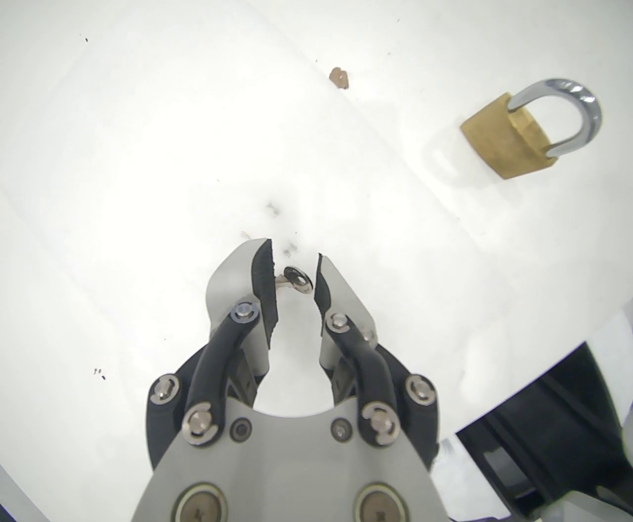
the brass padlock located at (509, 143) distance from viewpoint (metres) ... 0.120
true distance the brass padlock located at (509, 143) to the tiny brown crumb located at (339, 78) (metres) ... 0.103
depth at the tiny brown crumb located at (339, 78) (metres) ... 0.140
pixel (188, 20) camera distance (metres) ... 0.136
